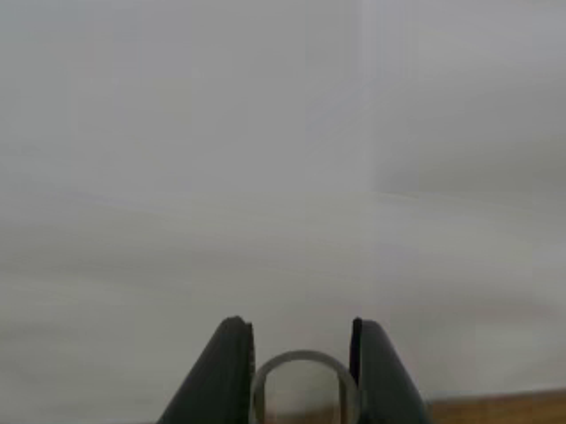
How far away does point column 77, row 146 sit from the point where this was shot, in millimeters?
About 288 millimeters
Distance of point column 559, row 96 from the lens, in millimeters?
About 269 millimeters
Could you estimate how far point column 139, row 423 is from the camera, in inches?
About 15.6 inches
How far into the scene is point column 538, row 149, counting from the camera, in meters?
About 0.282 meters
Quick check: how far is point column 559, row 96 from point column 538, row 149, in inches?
About 1.1 inches
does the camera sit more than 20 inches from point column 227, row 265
No
